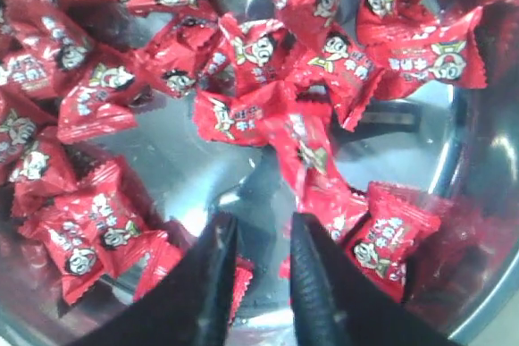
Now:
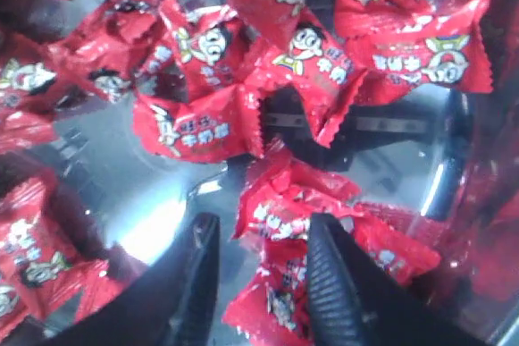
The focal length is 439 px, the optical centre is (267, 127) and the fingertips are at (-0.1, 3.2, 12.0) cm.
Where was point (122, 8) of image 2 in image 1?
[186, 23]
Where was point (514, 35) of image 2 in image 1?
[504, 41]
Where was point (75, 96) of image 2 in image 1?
[144, 95]
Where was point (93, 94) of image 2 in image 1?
[161, 92]
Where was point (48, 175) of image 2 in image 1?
[121, 159]
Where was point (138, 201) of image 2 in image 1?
[193, 182]
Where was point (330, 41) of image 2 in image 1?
[354, 46]
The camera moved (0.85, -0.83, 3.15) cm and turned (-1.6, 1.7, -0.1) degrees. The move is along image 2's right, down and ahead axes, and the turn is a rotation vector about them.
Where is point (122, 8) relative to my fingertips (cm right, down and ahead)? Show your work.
In image 1: (186, 23)
Lens distortion: small
Without the rotation = (186, 23) rotated by (1.6, -1.7, 0.1) degrees = (172, 9)
Disparity in x = 172 - 122 = 50 px
Pixels from centre = 172 - 267 = -95 px
Depth = (focal length · move right - pixels from centre · move ahead) / disparity = (439 · 0.85 - (-95) · 3.15) / 50 = (373.15 - (-299.25)) / 50 = 672.4 / 50 = 13.4 cm
Right of the camera = (x - centre x) · depth / focal length = (122 - 267) · 13.4 / 439 = -4.4 cm
Down from the camera = (y - centre y) · depth / focal length = (8 - 127) · 13.4 / 439 = -3.6 cm
Offset = (right, down, depth) - fingertips = (-4.4, -3.6, 13.4) - (-0.1, 3.2, 12.0) = (-4.3, -6.8, 1.4) cm
Would closing now pinch that exact spot? no
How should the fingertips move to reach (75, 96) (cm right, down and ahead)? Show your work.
In image 1: (144, 95)
Lens distortion: small
Without the rotation = (144, 95) rotated by (1.6, -1.7, 0.1) degrees = (130, 82)
Disparity in x = 130 - 75 = 55 px
Pixels from centre = 130 - 267 = -137 px
Depth = (focal length · move right - pixels from centre · move ahead) / disparity = (439 · 0.85 - (-137) · 3.15) / 55 = (373.15 - (-431.55)) / 55 = 804.7 / 55 = 14.6 cm
Right of the camera = (x - centre x) · depth / focal length = (75 - 267) · 14.6 / 439 = -6.4 cm
Down from the camera = (y - centre y) · depth / focal length = (96 - 127) · 14.6 / 439 = -1.0 cm
Offset = (right, down, depth) - fingertips = (-6.4, -1.0, 14.6) - (-0.1, 3.2, 12.0) = (-6.3, -4.2, 2.6) cm
Would closing now pinch that exact spot? no
